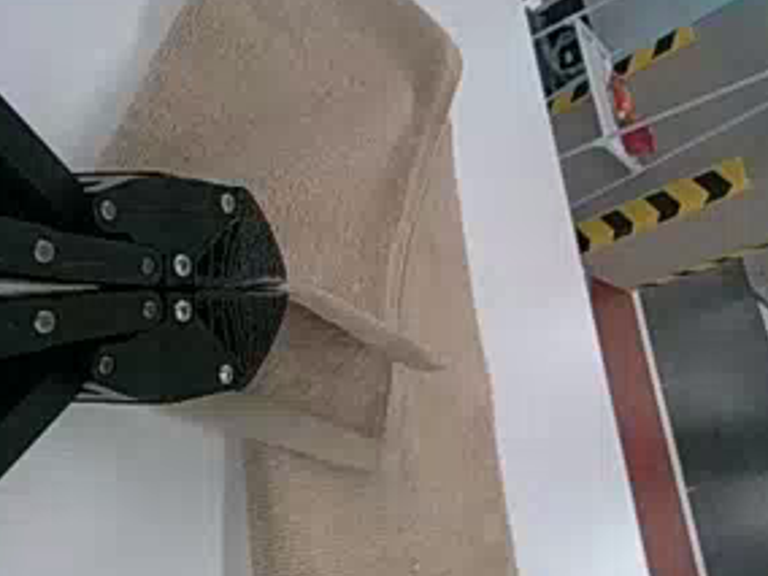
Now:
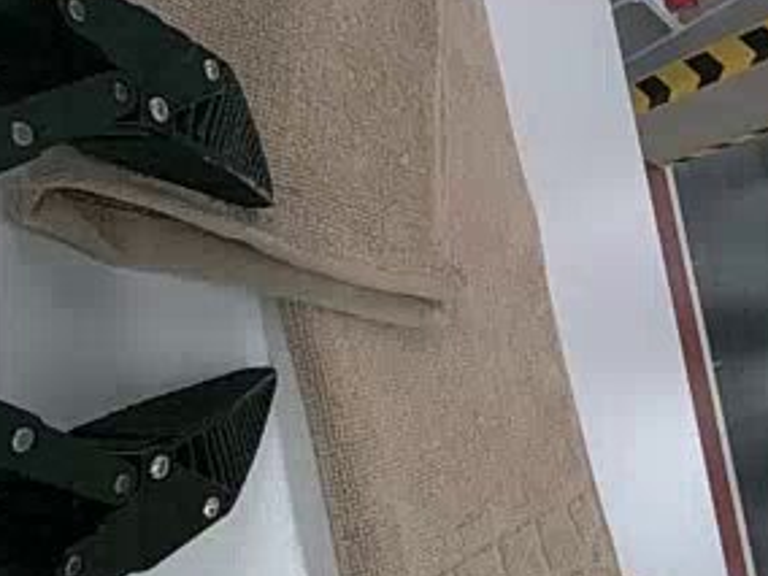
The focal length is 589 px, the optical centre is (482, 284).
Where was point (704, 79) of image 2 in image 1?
[663, 215]
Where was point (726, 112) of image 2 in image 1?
[685, 243]
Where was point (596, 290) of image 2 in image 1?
[547, 453]
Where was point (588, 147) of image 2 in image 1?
[540, 314]
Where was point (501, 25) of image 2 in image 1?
[462, 213]
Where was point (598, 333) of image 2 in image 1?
[549, 496]
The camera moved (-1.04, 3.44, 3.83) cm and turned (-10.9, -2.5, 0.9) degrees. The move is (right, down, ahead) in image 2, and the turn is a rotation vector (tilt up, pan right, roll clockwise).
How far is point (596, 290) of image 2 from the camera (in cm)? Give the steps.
Match in image 1: (547, 453)
Lens distortion: small
Without the rotation = (547, 453) rotated by (10.9, 2.5, -0.9) degrees = (572, 336)
Parallax in y = 336 - 290 = 46 px
Pixels from centre = 336 - 284 = 52 px
Depth = (focal length · move down - pixels from centre · move ahead) / parallax = (589 · 3.44 - 52 · 3.83) / 46 = (2026.16 - 199.16) / 46 = 1827 / 46 = 39.7 cm
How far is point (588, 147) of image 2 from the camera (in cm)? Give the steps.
Match in image 1: (540, 314)
Lens distortion: small
Without the rotation = (540, 314) rotated by (10.9, 2.5, -0.9) degrees = (566, 200)
Parallax in y = 200 - 147 = 53 px
Pixels from centre = 200 - 284 = -84 px
Depth = (focal length · move down - pixels from centre · move ahead) / parallax = (589 · 3.44 - (-84) · 3.83) / 53 = (2026.16 - (-321.72)) / 53 = 2347.88 / 53 = 44.3 cm
